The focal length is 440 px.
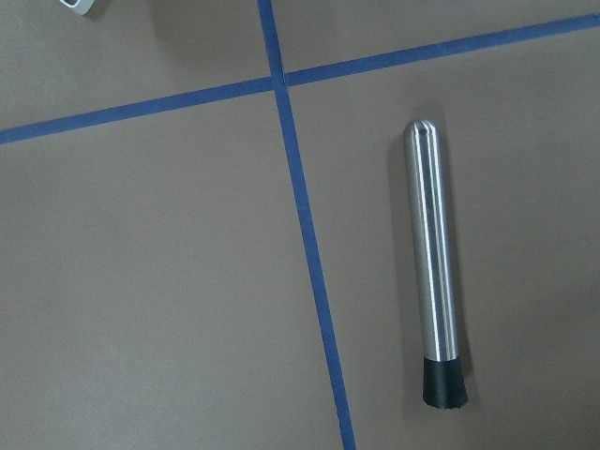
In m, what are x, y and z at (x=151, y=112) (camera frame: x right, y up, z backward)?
(-0.109, 0.084, -0.319)

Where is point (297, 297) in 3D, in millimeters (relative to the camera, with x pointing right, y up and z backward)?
(-2, -54, -335)

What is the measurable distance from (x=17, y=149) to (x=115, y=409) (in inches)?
8.36

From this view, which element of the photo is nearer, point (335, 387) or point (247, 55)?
point (247, 55)

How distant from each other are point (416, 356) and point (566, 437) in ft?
0.466

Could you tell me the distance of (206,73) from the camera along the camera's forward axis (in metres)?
0.316

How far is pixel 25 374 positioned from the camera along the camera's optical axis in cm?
34.0

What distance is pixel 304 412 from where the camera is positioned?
0.346m

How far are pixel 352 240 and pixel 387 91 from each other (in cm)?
11.3

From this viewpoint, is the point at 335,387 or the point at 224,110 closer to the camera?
the point at 224,110

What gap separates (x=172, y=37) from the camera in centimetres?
31.3

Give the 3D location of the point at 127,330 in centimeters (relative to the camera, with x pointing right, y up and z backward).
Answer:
(-13.3, -8.0, -33.7)

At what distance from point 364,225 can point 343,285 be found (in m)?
0.049

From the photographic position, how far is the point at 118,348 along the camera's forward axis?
33.9 cm

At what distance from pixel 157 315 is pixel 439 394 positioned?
220 mm

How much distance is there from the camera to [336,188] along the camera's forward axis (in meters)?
0.326

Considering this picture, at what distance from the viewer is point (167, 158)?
32.3cm

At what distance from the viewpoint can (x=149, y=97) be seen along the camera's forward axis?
1.041ft

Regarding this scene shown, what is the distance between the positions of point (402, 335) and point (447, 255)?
73mm

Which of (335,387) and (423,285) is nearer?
(423,285)

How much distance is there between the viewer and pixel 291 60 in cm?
31.5
